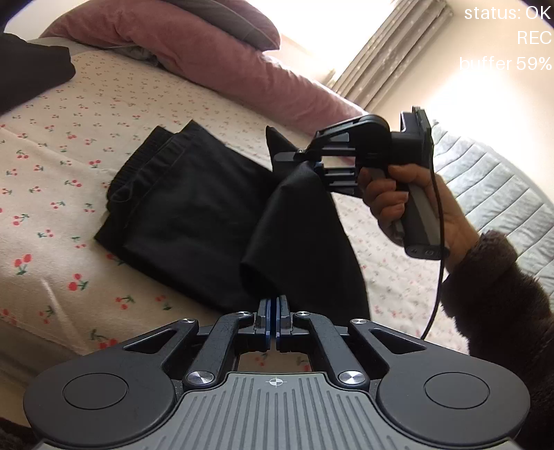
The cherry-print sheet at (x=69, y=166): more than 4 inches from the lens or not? yes
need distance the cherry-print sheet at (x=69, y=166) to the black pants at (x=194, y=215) 5.6 inches
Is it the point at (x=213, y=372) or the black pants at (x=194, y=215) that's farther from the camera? the black pants at (x=194, y=215)
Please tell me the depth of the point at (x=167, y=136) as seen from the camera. 10.5 inches
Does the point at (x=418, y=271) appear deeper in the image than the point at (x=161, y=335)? yes
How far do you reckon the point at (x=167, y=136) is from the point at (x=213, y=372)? 11.2 inches
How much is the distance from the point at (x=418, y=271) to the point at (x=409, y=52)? 104.3 inches
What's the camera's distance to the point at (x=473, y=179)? 46.4 inches
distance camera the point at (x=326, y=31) 70.6 inches
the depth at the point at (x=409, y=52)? 74.0 inches
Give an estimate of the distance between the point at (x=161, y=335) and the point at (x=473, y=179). 65.5 inches
